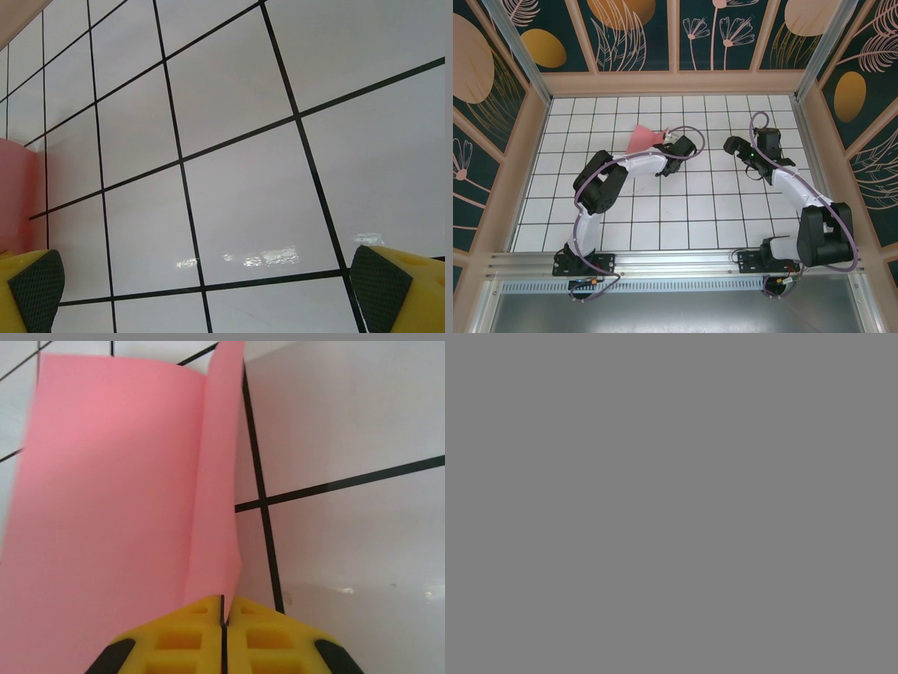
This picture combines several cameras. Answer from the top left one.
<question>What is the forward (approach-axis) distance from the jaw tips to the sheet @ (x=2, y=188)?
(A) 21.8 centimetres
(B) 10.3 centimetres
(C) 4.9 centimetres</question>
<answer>A</answer>
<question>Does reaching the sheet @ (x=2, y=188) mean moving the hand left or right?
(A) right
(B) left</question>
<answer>B</answer>
